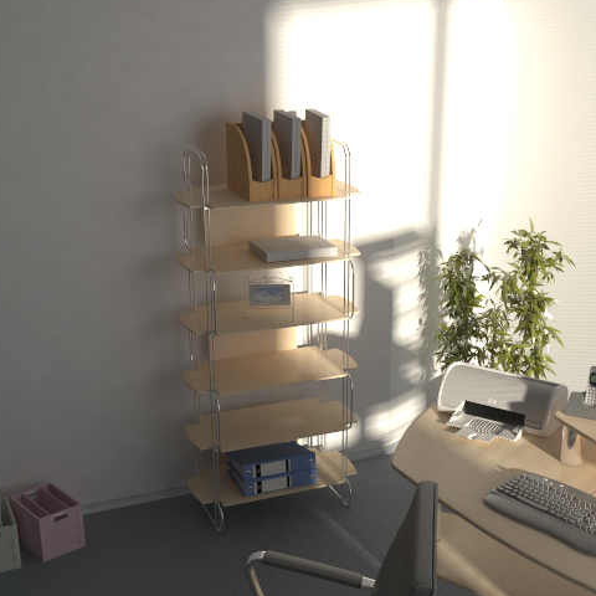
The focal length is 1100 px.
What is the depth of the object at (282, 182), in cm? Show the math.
Edge pixels: (277, 120), (283, 200)
Real span ≈ 31.0 cm
Span in the image = √((283 - 277)² + (200 - 120)²) = 80 px
Depth = focal length · real span / span in the image = 1100 · 31.0 / 80 = 426.2 cm
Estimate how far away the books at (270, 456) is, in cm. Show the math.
Edge pixels: (231, 467), (313, 452)
Real span ≈ 35.8 cm
Span in the image = √((313 - 231)² + (467 - 452)²) = 83 px
Depth = focal length · real span / span in the image = 1100 · 35.8 / 83 = 474.5 cm
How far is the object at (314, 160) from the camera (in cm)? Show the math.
Edge pixels: (312, 110), (321, 197)
Real span ≈ 34.3 cm
Span in the image = √((321 - 312)² + (197 - 110)²) = 87 px
Depth = focal length · real span / span in the image = 1100 · 34.3 / 87 = 433.7 cm
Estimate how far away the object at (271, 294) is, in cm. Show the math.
Edge pixels: (246, 297), (292, 297)
Real span ≈ 18.6 cm
Span in the image = 292 - 246 = 46 px
Depth = focal length · real span / span in the image = 1100 · 18.6 / 46 = 444.8 cm
